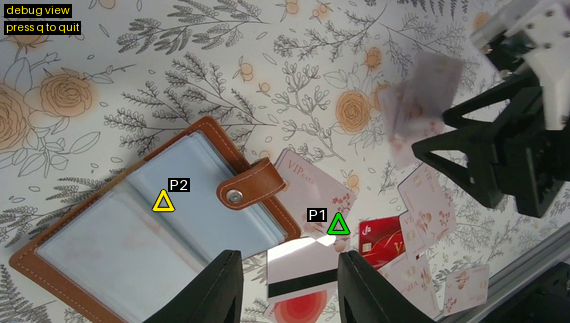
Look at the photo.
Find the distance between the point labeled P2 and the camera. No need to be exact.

Approx. 19cm

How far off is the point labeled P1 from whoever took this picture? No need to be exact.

Approx. 27cm

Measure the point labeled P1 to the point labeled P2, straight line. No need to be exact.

Approx. 16cm

